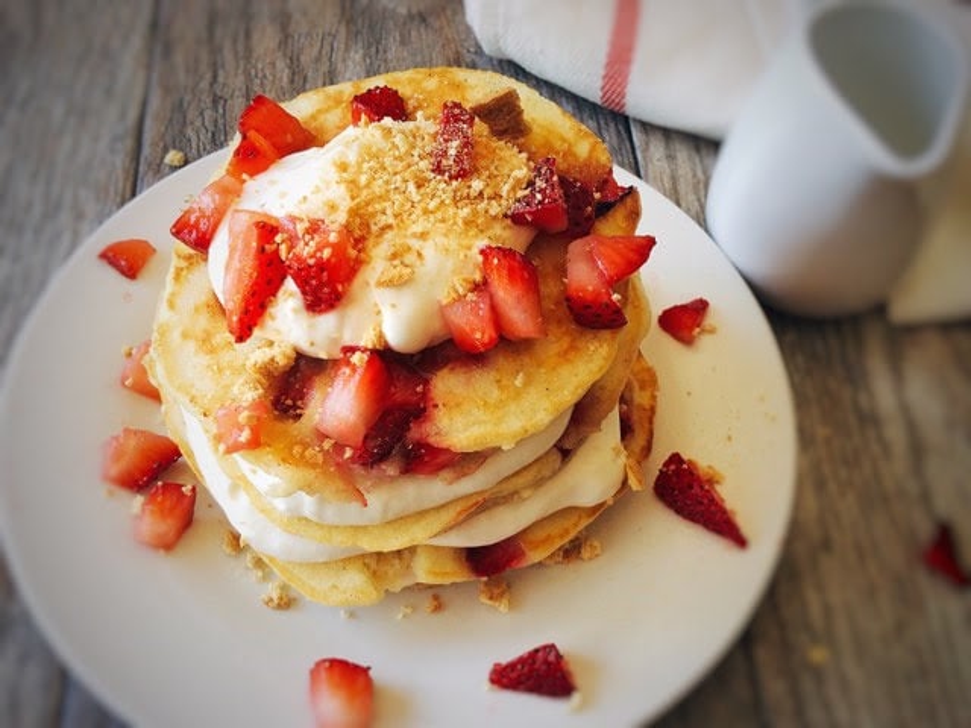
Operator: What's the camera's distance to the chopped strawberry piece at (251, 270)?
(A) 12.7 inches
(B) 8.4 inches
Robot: (A)
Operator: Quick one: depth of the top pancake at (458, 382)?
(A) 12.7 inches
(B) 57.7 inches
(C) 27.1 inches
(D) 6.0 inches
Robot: (A)
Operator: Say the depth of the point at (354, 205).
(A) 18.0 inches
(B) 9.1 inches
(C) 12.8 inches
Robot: (C)
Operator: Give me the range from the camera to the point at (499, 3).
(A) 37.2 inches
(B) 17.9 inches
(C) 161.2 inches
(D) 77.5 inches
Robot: (B)
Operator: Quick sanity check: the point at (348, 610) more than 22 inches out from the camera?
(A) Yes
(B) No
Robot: (B)
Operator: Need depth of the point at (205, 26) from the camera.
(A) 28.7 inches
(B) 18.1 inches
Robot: (B)
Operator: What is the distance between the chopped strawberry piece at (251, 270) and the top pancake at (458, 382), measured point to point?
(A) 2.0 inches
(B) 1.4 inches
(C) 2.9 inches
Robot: (A)
